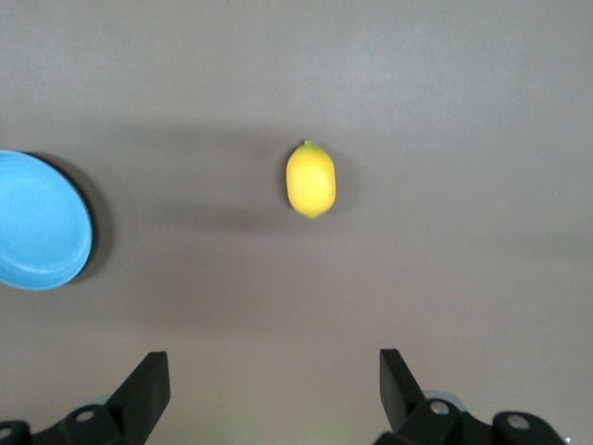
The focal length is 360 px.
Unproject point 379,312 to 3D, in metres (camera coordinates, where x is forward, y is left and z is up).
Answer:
(0.520, -0.117, -0.129)

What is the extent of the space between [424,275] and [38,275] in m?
0.553

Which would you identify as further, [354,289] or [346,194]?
[354,289]

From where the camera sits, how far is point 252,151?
461mm

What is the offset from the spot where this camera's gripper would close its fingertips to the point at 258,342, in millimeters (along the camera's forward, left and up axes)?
(383, 50, -121)

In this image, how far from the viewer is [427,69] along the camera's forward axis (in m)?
0.419

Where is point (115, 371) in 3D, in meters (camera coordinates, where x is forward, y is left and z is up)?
(0.579, 0.299, -0.240)

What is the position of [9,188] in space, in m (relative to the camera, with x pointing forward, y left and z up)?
(0.483, 0.393, 0.048)

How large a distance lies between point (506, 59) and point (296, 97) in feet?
0.810

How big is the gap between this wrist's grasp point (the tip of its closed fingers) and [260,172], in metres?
0.332

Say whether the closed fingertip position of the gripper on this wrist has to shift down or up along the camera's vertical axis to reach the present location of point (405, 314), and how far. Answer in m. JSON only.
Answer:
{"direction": "down", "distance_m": 0.072}

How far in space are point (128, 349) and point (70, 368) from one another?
11.2 centimetres

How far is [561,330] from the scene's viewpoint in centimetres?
51.3

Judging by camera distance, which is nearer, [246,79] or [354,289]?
[246,79]

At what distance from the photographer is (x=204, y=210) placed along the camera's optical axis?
488 millimetres

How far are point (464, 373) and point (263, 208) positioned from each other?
395 mm

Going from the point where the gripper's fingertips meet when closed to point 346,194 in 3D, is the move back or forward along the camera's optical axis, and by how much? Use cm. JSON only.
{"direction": "forward", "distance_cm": 30.7}

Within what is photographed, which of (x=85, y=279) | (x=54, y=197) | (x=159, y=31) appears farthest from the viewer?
(x=85, y=279)

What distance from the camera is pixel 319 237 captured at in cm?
49.1

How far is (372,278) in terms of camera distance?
504mm

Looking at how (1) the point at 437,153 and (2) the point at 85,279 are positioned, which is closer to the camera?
(1) the point at 437,153

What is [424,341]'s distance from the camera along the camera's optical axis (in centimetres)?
53.0

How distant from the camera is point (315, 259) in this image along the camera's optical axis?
0.500 m

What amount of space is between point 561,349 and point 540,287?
0.367 feet

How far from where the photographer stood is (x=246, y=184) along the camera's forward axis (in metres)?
0.474

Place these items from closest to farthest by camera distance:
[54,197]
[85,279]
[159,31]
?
[159,31] < [54,197] < [85,279]

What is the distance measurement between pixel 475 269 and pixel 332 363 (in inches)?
9.96
